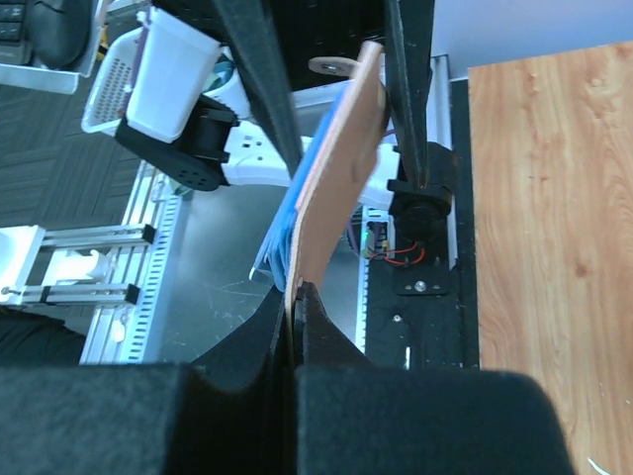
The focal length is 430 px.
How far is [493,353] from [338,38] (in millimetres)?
416

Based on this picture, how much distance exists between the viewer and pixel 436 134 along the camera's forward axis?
64.0 centimetres

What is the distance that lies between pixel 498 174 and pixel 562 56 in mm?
218

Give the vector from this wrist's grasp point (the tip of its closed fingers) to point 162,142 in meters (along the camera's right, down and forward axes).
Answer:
(-0.153, -0.118, 0.291)

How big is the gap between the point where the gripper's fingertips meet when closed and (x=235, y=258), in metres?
0.531

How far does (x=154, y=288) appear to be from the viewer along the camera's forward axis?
696 mm

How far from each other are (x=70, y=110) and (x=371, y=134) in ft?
9.677

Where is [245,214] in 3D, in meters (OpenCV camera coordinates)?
(-0.116, -0.038, 0.698)

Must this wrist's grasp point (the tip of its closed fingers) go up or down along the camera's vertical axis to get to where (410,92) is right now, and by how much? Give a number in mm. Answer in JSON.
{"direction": "up", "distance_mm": 73}

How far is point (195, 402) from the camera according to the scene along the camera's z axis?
0.124 feet

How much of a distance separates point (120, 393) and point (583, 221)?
23.27 inches

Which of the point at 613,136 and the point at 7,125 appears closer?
the point at 613,136

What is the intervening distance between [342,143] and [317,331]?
6.3cm

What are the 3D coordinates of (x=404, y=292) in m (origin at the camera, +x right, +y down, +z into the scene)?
(0.112, 0.070, 0.549)

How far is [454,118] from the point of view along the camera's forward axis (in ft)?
2.125

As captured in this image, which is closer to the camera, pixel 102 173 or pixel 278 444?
pixel 278 444

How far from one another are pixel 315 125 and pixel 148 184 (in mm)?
342

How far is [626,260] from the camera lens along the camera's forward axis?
0.481m

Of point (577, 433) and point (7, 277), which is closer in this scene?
point (577, 433)

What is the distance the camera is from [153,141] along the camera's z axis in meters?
0.439

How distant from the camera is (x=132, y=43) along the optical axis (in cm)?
89.0

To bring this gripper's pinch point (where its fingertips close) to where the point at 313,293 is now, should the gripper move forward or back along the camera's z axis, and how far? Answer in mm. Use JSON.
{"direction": "back", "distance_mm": 21}

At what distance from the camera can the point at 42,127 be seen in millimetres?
2607

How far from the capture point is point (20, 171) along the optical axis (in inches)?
97.62

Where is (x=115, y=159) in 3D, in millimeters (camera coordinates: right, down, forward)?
(-1049, -405, 2198)

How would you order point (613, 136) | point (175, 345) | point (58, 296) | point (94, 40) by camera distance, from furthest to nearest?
point (58, 296), point (175, 345), point (613, 136), point (94, 40)

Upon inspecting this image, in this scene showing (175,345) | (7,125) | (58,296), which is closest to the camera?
(175,345)
